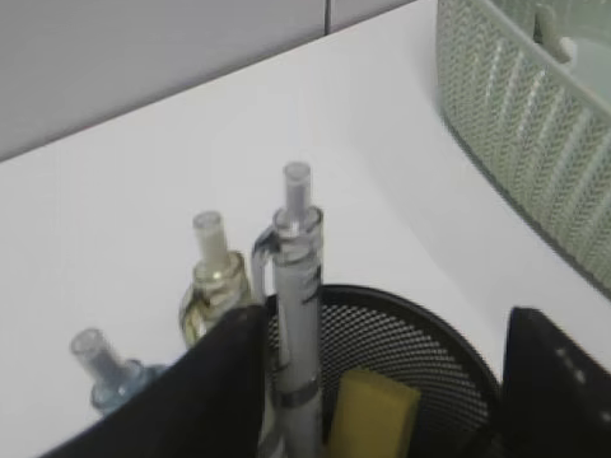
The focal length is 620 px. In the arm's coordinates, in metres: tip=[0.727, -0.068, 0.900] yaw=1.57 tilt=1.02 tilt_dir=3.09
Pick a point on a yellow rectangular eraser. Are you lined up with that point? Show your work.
Yellow rectangular eraser: pixel (376, 407)
Where the gripper would land if it went straight down: (361, 453)
Offset right in the image ≈ 0.003 m
Offset up in the image ≈ 0.009 m
Image right, in the arm's axes = (cos(yaw), sin(yaw)) = (cos(1.57), sin(1.57)) = (0.001, 1.000)
Image up, in the arm's axes = (-sin(yaw), cos(yaw)) = (-1.000, 0.001)
Move = offset right * image right + offset up * image up = 0.003 * (0.001, 1.000) + 0.009 * (-1.000, 0.001) = (-0.009, 0.003) m
New position = tip + move = (0.727, -0.068) + (-0.009, 0.003) = (0.718, -0.065) m
Length of the move = sqrt((-0.009)^2 + 0.003^2) = 0.009 m
Lined up (within 0.02 m)? 0.009 < 0.02, so yes
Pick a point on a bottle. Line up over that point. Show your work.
Bottle: pixel (121, 379)
Where the gripper would land if it went straight down: (361, 453)
Offset right in the image ≈ -0.049 m
Offset up in the image ≈ -0.003 m
Image right, in the arm's axes = (cos(yaw), sin(yaw)) = (cos(1.57), sin(1.57)) = (0.001, 1.000)
Image up, in the arm's axes = (-sin(yaw), cos(yaw)) = (-1.000, 0.001)
Move = offset right * image right + offset up * image up = -0.049 * (0.001, 1.000) + (-0.003) * (-1.000, 0.001) = (0.003, -0.049) m
New position = tip + move = (0.727, -0.068) + (0.003, -0.049) = (0.730, -0.117) m
Length of the move = sqrt(0.003^2 + (-0.049)^2) = 0.049 m
Lined up already (within 0.02 m)? 0.049 >= 0.02, so no
